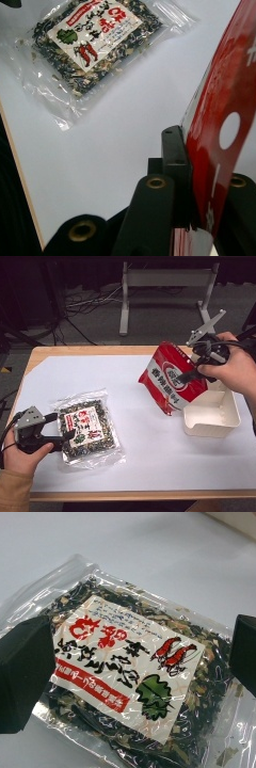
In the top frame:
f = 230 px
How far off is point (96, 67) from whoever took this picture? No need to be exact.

0.36 metres

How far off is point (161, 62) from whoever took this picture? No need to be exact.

0.35 metres

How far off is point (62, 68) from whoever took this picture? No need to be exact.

0.37 metres

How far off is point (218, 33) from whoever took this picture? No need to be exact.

0.35 metres

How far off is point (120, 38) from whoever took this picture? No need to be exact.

0.36 metres

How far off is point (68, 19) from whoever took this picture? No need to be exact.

0.39 metres

